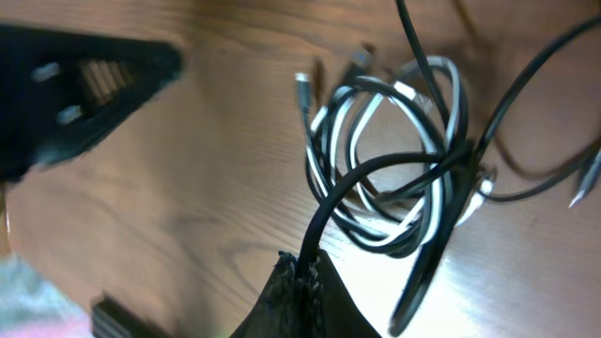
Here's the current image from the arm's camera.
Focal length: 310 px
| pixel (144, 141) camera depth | 0.382 metres |
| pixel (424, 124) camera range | 0.215 metres |
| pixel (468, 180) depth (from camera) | 0.200 metres |
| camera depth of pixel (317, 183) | 0.259 metres |
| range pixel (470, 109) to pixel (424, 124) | 0.030 metres |
